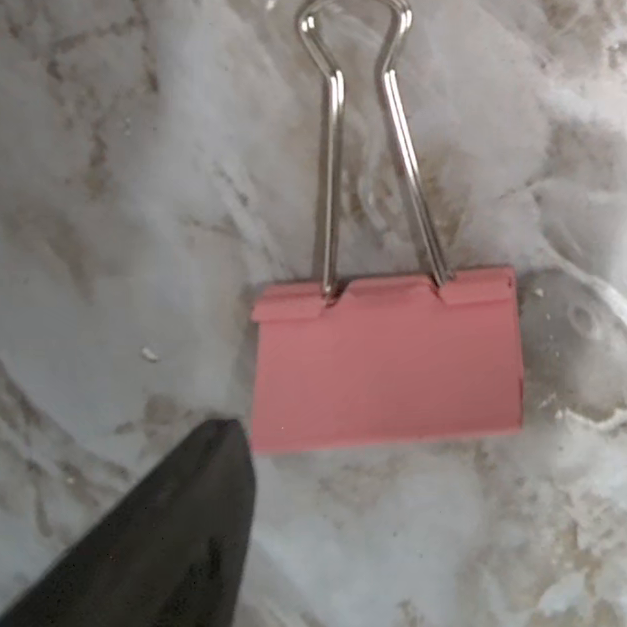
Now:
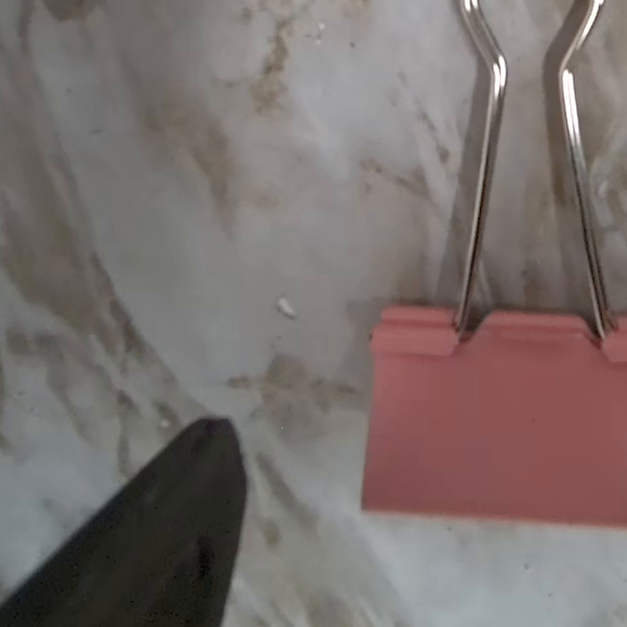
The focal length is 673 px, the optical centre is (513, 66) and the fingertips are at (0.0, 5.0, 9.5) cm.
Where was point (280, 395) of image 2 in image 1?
[160, 431]
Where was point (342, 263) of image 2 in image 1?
[185, 306]
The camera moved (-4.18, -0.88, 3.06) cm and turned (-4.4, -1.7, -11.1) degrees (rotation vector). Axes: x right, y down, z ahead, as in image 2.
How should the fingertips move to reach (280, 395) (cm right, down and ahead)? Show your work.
Match in image 1: (160, 431)
Lens distortion: small
With the camera's turn undone = (160, 431) rotated by (4.4, 1.7, 11.1) degrees = (141, 294)
Parallax in x = 141 - 280 = -139 px
Pixels from centre = 141 - 513 = -372 px
Depth = (focal length * move right - pixels from centre * move ahead) / parallax = (673 * (-4.18) - (-372) * 3.06) / (-139) = (-2813.14 - (-1138.32)) / (-139) = -1674.82 / (-139) = 12.0 cm
Right of the camera ~ -4.1 cm
Down from the camera ~ 5.5 cm
Offset = (right, down, depth) - fingertips = (-4.1, 5.5, 12.0) - (0.0, 5.0, 9.5) = (-4.1, 0.5, 2.5) cm
Between the fingers? no
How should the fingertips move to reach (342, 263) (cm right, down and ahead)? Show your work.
Match in image 1: (185, 306)
Lens distortion: small
With the camera's turn undone = (185, 306) rotated by (4.4, 1.7, 11.1) degrees = (182, 184)
Parallax in x = 182 - 342 = -160 px
Pixels from centre = 182 - 513 = -331 px
Depth = (focal length * move right - pixels from centre * move ahead) / parallax = (673 * (-4.18) - (-331) * 3.06) / (-160) = (-2813.14 - (-1012.86)) / (-160) = -1800.28 / (-160) = 11.3 cm
Right of the camera ~ -2.8 cm
Down from the camera ~ 3.1 cm
Offset = (right, down, depth) - fingertips = (-2.8, 3.1, 11.3) - (0.0, 5.0, 9.5) = (-2.8, -1.9, 1.8) cm
Between the fingers? no
